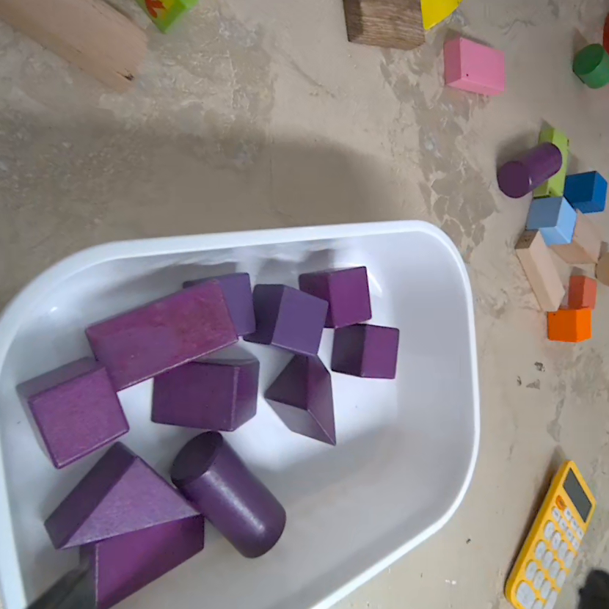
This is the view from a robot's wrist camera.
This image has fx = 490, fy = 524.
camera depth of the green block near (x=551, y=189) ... 43.5 cm
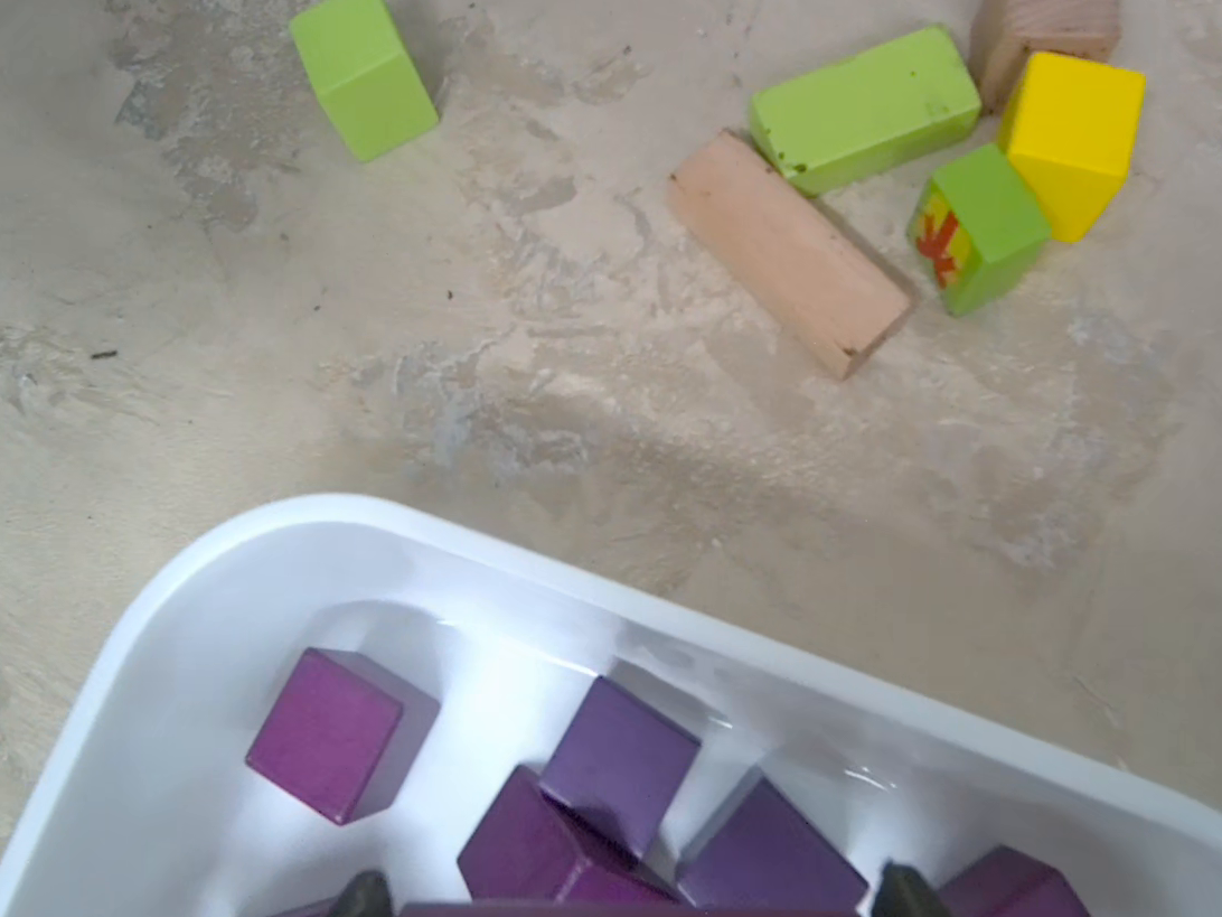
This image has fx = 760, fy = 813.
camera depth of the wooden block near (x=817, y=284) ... 21.0 cm
